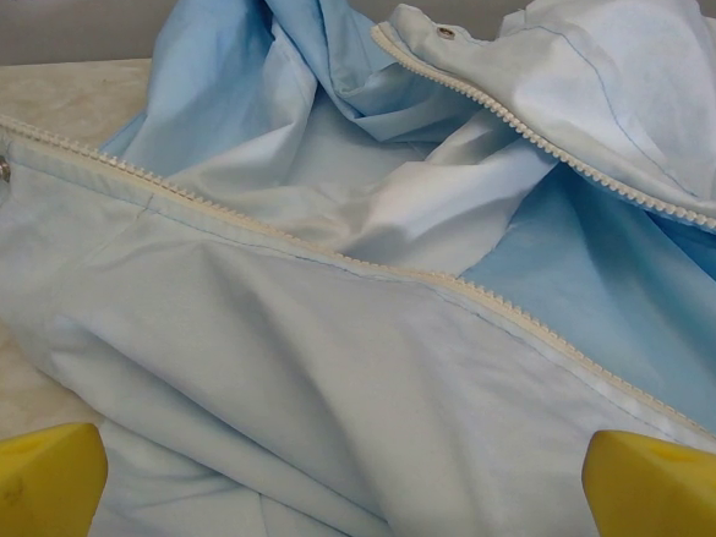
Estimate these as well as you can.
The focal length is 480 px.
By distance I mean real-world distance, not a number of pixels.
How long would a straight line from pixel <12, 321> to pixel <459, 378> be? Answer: Taking depth into account, pixel <12, 321> and pixel <459, 378> are 16.1 centimeters apart.
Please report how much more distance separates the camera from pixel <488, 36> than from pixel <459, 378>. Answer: Depth-wise, pixel <488, 36> exceeds pixel <459, 378> by 29.6 centimeters.
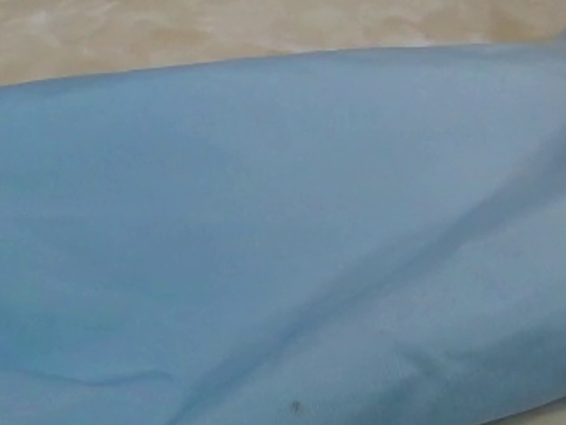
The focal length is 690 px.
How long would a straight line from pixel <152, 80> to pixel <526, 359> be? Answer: Taking depth into account, pixel <152, 80> and pixel <526, 359> are 12.1 centimeters apart.
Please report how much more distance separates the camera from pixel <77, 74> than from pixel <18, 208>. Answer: Depth-wise, pixel <77, 74> exceeds pixel <18, 208> by 8.4 centimeters.
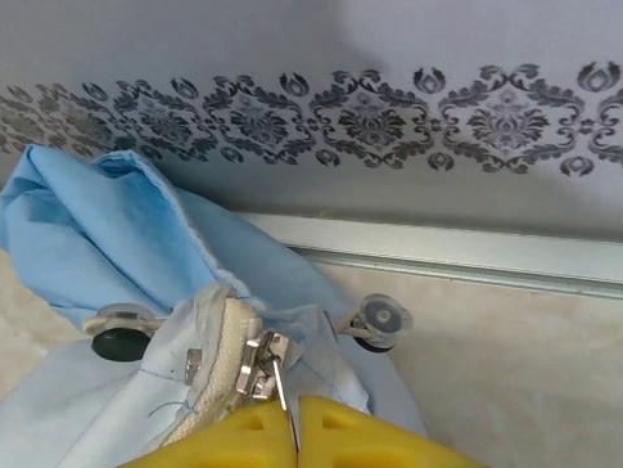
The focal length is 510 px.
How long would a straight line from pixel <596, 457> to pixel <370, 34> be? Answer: Taking depth into account, pixel <596, 457> and pixel <370, 34> are 19.5 centimeters apart.
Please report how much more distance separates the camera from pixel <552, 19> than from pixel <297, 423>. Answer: Depth-wise, pixel <552, 19> exceeds pixel <297, 423> by 8.4 centimeters.
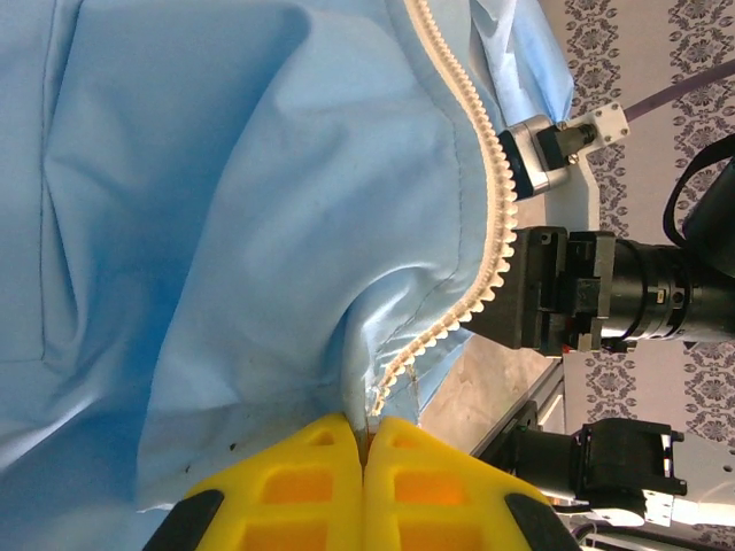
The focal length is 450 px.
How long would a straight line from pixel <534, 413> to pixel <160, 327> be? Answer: Taking depth into account, pixel <534, 413> and pixel <160, 327> are 52.3 centimeters apart.
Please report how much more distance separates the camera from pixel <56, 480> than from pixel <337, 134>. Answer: Depth-wise, pixel <56, 480> exceeds pixel <337, 134> by 3.3 centimeters.
